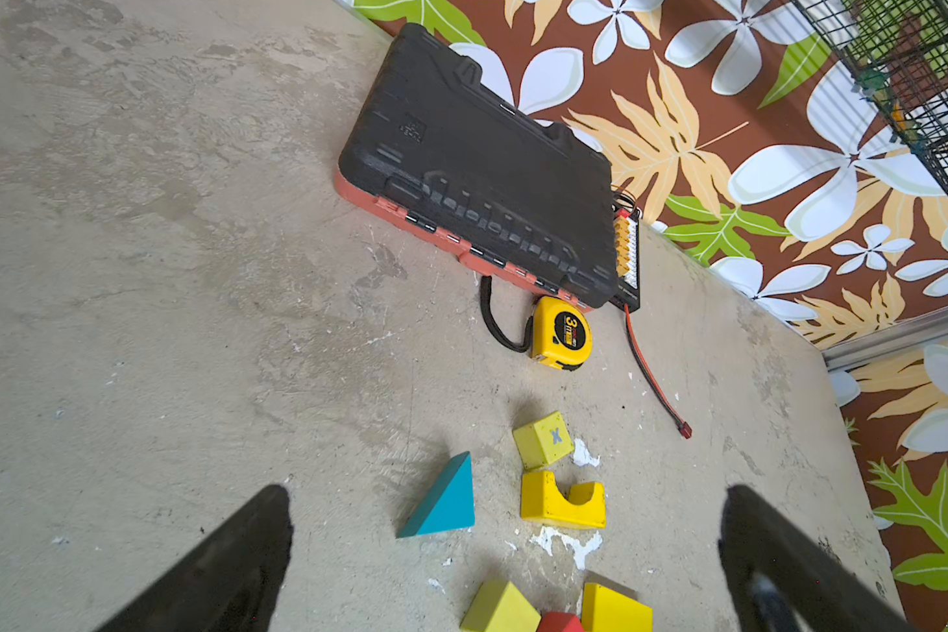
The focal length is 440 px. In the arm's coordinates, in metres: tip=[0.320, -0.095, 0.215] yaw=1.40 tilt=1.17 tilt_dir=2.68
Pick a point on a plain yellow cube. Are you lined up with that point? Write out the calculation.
Plain yellow cube: at (545, 444)
Going straight down, the gripper lands at: (284, 568)
Offset right in the picture ≈ 0.155 m
Offset up in the picture ≈ 0.073 m
Picture right, in the arm's axes = (cos(yaw), sin(yaw)) = (cos(1.40), sin(1.40)) = (0.170, 0.985)
Picture up, in the arm's axes = (-sin(yaw), cos(yaw)) = (-0.985, 0.170)
Move = offset right × picture right + offset up × picture up = 0.155 × (0.170, 0.985) + 0.073 × (-0.985, 0.170) = (-0.046, 0.165) m
New position = tip + move = (0.320, -0.095) + (-0.046, 0.165) = (0.274, 0.070) m
Distance to move = √((-0.046)² + 0.165²) = 0.171 m
Lined up (within 0.02 m)? 0.171 ≥ 0.02, so no
